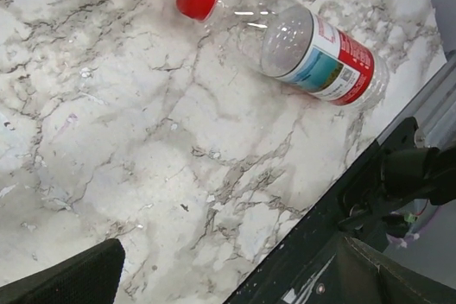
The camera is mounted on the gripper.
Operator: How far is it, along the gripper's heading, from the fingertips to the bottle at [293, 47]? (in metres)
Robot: 0.209 metres
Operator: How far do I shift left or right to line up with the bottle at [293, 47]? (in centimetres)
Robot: right 4.7 centimetres
